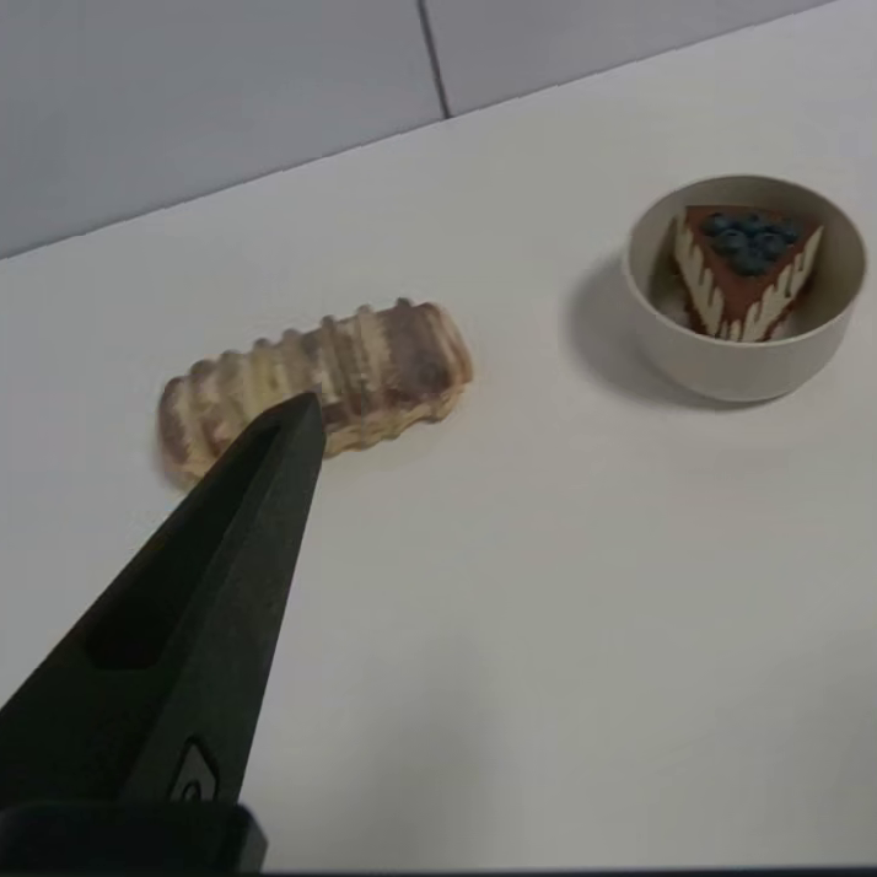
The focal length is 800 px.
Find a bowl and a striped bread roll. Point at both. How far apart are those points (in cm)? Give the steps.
Bowl: pixel (730, 370), depth ≈ 36.3 cm
Striped bread roll: pixel (380, 364), depth ≈ 38.8 cm
Difference across the image ≈ 16.6 cm
Depth difference = 38.8 − 36.3 = 2.5 cm
Total distance = √(difference across the image² + depth difference²) = √(16.6² + 2.5²) = 16.8 cm
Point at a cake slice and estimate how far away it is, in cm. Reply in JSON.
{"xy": [746, 247], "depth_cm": 38.1}
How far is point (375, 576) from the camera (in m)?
0.37
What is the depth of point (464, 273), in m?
0.47
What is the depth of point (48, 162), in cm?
48.6
